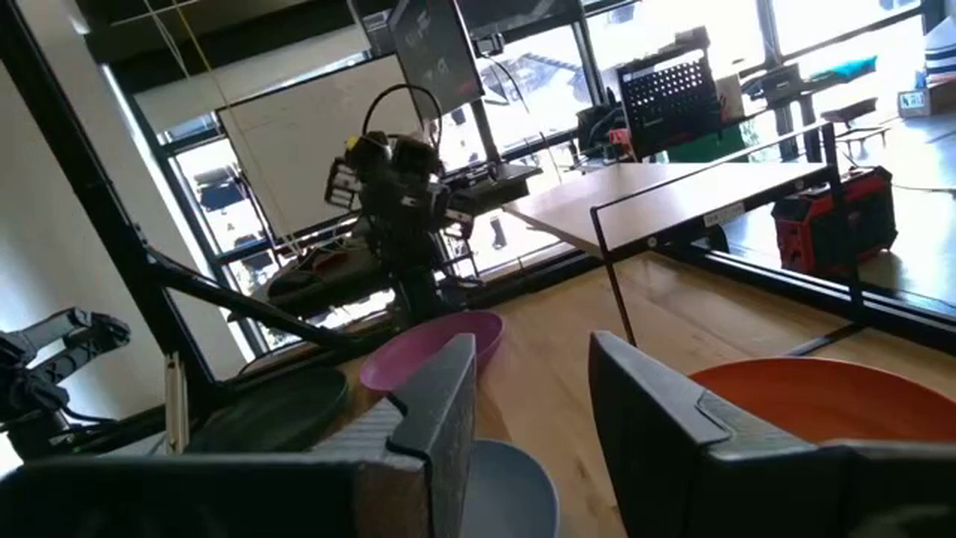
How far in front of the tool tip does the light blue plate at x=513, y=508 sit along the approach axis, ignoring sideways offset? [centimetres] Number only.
16.3
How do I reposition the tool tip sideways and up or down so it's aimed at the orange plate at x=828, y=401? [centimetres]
22.4 right / 14.5 down
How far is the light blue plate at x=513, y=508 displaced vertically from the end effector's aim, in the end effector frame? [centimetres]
22.1 down
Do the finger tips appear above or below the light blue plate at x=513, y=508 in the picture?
above
